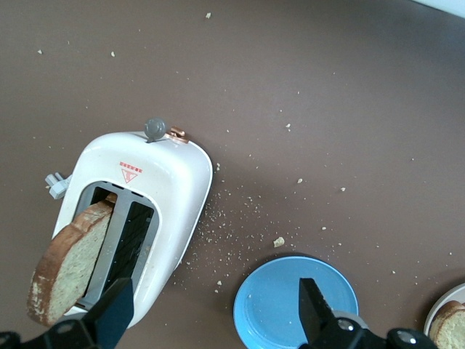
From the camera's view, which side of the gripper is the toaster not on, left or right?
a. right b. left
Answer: a
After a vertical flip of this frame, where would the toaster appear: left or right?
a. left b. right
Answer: a
